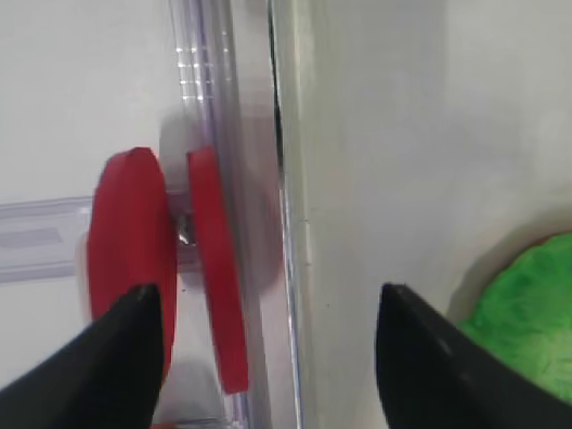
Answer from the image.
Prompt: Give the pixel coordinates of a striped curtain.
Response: I can't find the striped curtain in this picture.

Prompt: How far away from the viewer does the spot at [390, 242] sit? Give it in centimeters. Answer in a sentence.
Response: The picture puts the spot at [390, 242] at a depth of 23.0cm.

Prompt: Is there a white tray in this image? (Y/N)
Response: Y.

